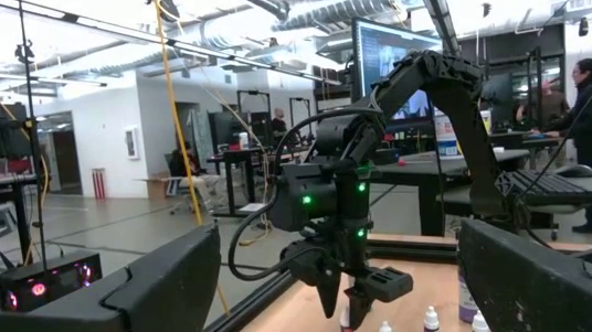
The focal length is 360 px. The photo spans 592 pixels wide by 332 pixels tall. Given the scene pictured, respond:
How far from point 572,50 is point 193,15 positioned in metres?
4.970

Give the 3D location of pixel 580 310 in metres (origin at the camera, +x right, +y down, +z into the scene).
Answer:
(0.051, 0.026, 0.062)

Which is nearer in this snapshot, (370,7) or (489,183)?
(489,183)

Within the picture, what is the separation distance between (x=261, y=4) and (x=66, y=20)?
2.218m

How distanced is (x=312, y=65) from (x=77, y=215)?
4.024 metres

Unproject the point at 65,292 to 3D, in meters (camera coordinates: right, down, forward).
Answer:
(-1.426, 0.787, 2.219)

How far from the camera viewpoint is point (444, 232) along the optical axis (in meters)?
1.043

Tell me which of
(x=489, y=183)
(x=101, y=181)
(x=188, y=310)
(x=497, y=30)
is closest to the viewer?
(x=188, y=310)

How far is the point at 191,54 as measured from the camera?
5422mm

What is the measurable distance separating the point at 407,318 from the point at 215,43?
5.139 metres

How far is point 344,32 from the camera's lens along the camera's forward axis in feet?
17.061

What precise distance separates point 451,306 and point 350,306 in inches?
7.75

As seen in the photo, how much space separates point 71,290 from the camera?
2255 mm

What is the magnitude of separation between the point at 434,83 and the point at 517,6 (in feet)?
14.702

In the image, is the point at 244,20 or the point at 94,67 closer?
the point at 244,20

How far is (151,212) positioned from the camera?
16.828 ft

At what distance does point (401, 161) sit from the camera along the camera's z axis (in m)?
1.349

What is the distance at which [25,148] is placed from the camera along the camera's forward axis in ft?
8.166

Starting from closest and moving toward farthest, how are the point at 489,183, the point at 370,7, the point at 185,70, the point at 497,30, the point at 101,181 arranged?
the point at 489,183 → the point at 370,7 → the point at 497,30 → the point at 185,70 → the point at 101,181

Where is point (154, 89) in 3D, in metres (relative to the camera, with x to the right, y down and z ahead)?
(-2.365, -1.270, 6.002)

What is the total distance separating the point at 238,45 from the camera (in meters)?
5.261

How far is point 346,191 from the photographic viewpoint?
419mm

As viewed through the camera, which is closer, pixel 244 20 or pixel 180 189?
pixel 244 20
